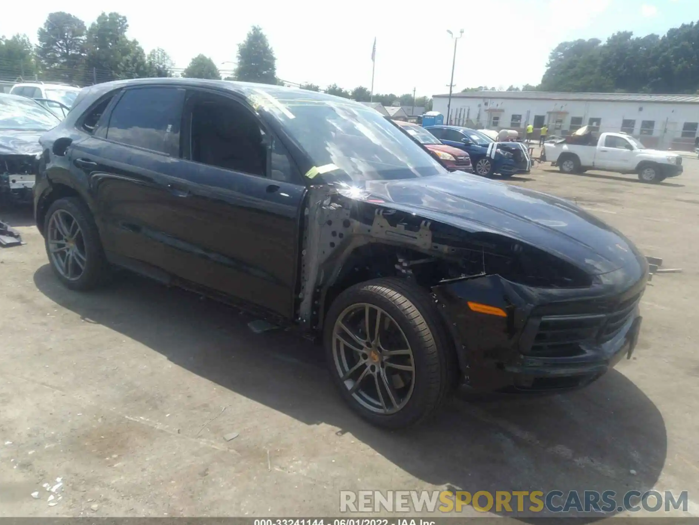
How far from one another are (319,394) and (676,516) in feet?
6.39

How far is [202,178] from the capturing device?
3.62 m

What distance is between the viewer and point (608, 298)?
2.60 metres

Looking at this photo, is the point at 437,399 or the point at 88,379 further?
the point at 88,379

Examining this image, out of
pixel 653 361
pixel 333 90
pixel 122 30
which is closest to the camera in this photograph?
pixel 653 361

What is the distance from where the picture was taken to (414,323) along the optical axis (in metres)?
2.70

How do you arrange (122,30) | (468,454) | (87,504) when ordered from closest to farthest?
(87,504) < (468,454) < (122,30)

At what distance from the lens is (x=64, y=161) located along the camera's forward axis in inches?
179

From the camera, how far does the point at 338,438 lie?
2.93 m

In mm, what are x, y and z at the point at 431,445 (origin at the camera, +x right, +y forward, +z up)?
(447, 2920, -993)

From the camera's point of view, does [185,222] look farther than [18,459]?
Yes

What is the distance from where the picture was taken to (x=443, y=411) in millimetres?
3260

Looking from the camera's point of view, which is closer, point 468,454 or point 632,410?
point 468,454

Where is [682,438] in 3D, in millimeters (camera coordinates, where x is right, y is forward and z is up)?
(1920, 3099, -1015)

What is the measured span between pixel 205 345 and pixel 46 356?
106 centimetres

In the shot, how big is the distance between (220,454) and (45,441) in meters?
0.93

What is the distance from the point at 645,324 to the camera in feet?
15.5

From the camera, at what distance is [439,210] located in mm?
2854

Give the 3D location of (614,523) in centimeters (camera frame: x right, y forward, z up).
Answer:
(120, 242, -118)

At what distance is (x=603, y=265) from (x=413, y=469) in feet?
4.62

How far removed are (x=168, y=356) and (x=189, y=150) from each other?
145 cm

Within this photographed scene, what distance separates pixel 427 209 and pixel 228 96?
167 centimetres

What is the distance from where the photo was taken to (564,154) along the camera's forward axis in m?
21.3
